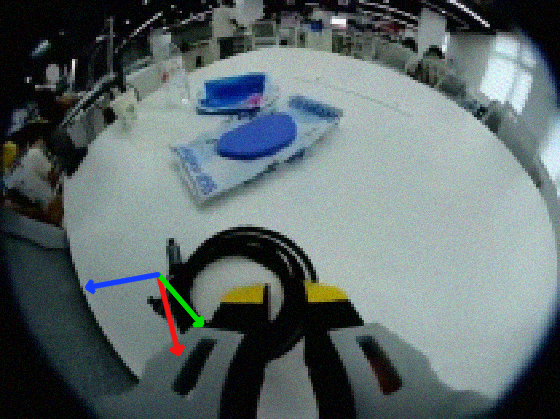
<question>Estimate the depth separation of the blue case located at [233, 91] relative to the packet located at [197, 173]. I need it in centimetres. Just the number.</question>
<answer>9.6</answer>
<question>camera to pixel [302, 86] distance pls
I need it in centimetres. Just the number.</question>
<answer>33.9</answer>
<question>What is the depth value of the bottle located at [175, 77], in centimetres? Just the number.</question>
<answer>26.2</answer>
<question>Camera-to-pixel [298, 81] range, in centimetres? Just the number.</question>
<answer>36.1</answer>
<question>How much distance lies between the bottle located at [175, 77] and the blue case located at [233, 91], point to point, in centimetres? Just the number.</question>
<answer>14.7</answer>
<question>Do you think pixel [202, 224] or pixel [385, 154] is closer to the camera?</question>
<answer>pixel [202, 224]</answer>
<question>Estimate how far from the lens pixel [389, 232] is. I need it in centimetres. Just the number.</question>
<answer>15.1</answer>
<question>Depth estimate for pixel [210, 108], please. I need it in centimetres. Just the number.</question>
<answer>27.5</answer>
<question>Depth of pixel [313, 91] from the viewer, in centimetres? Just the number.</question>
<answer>32.3</answer>
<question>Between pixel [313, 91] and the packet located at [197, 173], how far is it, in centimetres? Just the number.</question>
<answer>28.9</answer>
